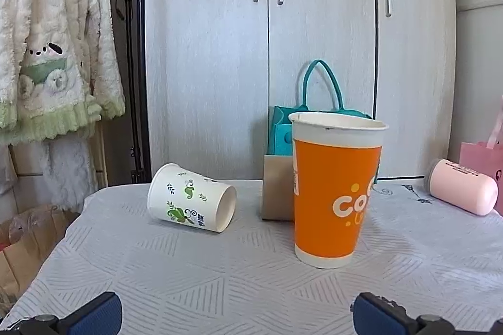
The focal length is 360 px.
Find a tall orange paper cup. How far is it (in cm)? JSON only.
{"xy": [334, 191], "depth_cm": 29.2}
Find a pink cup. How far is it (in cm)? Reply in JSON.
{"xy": [463, 187], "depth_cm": 44.3}
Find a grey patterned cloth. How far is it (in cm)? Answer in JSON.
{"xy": [229, 290], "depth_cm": 29.3}
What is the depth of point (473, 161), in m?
0.918
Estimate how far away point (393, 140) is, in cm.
110.0
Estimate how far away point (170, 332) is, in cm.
24.3
